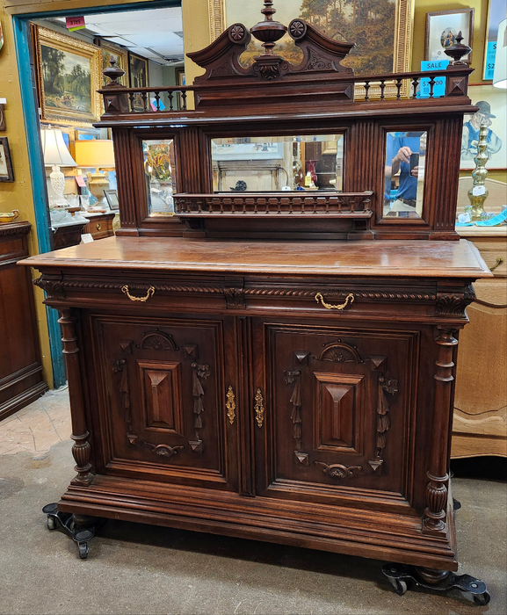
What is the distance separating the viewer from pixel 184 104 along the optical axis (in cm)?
234

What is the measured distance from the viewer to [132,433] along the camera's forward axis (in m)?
2.16

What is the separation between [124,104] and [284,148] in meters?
0.75

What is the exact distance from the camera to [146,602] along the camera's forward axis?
72.8 inches

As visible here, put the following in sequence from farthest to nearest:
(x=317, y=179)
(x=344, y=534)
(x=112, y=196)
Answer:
(x=112, y=196), (x=317, y=179), (x=344, y=534)

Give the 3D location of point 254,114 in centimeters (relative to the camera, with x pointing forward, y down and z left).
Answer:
(225, -81, 0)

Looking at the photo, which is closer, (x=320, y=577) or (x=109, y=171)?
(x=320, y=577)

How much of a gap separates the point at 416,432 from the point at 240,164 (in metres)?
1.31

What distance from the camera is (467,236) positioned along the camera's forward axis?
2.29 m

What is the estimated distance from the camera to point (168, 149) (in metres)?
2.40

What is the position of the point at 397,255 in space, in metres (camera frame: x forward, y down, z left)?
(1.86, -0.18, -0.50)

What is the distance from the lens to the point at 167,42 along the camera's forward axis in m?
6.14

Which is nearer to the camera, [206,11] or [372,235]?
[372,235]

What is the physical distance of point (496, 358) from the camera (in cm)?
238

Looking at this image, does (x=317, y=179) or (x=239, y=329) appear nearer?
(x=239, y=329)

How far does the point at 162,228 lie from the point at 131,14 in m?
3.45

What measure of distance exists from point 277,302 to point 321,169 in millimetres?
749

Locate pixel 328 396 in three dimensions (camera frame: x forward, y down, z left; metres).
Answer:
(1.89, 0.31, -0.26)

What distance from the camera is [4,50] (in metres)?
3.15

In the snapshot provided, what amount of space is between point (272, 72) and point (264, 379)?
49.4 inches

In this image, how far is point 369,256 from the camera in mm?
1854

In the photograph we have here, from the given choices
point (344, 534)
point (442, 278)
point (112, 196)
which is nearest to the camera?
point (442, 278)

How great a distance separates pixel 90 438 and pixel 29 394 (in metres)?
1.45
